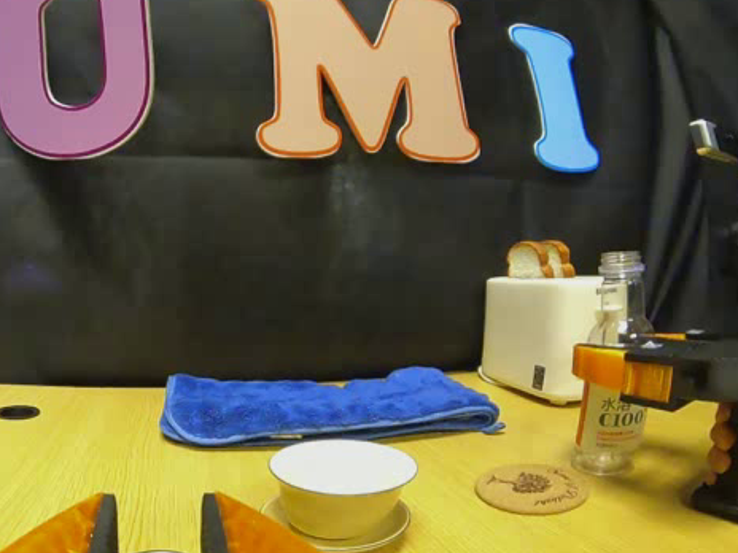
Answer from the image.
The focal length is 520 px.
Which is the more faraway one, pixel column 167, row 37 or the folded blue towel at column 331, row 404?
pixel column 167, row 37
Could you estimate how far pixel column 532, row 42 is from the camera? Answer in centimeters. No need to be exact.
76 cm
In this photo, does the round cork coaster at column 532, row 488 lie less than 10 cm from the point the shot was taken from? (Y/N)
N
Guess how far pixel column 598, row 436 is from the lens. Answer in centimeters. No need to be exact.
36 cm
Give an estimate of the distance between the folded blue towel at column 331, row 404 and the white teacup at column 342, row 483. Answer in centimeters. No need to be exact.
21 cm
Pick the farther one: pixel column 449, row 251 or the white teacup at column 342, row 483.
pixel column 449, row 251
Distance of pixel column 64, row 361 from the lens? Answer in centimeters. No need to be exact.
56 cm
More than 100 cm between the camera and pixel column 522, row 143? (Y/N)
N
